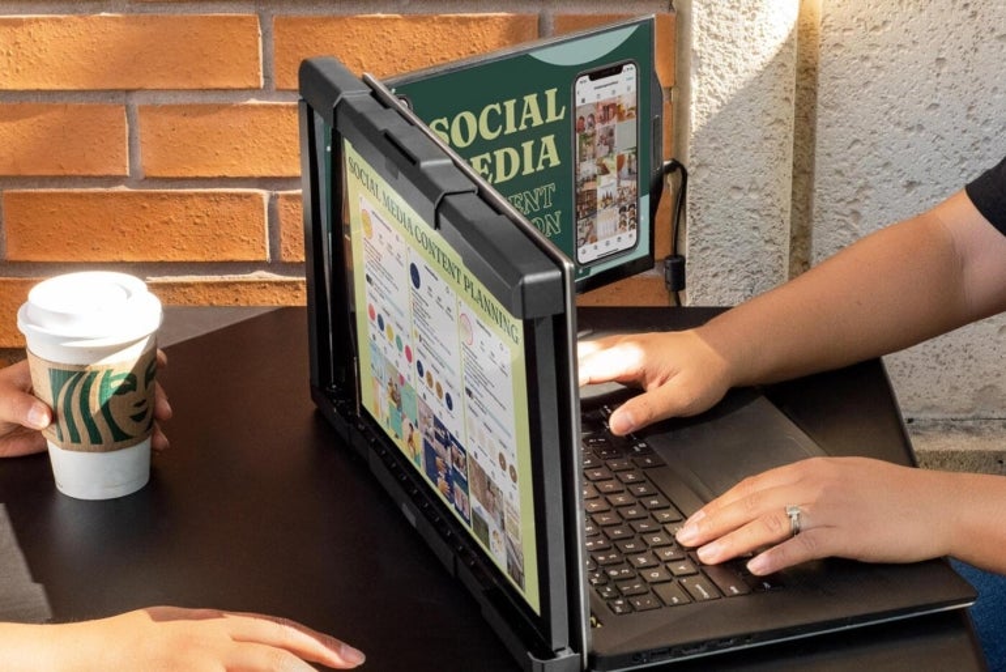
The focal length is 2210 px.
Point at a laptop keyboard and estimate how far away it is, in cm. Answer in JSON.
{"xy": [642, 532], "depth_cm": 141.8}
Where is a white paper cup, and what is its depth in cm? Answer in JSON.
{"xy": [96, 377], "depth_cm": 145.0}
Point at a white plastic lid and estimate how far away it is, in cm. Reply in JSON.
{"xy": [90, 307], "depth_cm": 143.2}
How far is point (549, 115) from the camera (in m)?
1.601
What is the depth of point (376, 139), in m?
1.389
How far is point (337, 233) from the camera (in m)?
1.553
